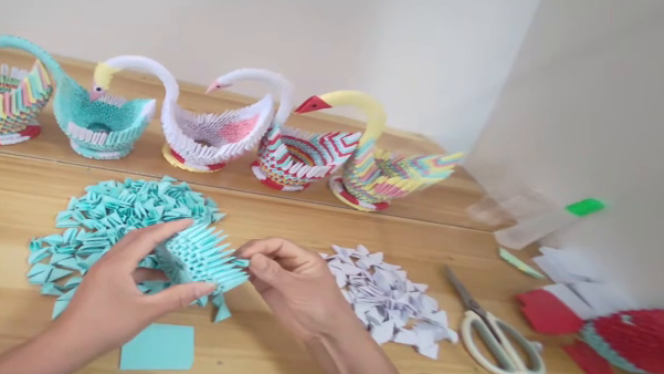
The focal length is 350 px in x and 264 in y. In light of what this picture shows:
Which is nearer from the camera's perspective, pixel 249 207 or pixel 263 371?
pixel 263 371

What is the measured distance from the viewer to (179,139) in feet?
1.35

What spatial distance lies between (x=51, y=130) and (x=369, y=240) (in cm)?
51.0

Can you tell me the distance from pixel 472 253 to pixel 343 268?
265 millimetres

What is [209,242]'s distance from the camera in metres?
0.25

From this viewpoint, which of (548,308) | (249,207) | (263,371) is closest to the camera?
(263,371)

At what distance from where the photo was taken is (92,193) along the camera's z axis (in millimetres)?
341

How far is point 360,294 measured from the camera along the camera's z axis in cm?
45.5

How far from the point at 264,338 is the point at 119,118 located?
40.7 centimetres

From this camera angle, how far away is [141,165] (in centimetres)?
44.1

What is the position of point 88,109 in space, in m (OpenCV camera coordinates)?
(-0.315, -0.145, 0.395)

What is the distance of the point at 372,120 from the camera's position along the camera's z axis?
20.50 inches

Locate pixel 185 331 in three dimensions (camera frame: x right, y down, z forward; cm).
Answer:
(-12.7, 18.0, 30.0)

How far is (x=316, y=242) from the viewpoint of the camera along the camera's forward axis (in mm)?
502

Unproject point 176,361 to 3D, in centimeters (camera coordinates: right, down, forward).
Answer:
(-12.6, 20.1, 27.4)

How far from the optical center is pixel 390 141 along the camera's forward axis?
0.98 meters

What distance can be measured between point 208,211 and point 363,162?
24.6cm

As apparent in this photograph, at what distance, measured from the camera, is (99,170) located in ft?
1.27

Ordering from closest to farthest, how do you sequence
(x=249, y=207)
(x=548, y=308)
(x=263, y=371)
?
(x=263, y=371), (x=249, y=207), (x=548, y=308)

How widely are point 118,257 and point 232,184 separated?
0.31 metres

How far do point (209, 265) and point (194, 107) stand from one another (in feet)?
1.63
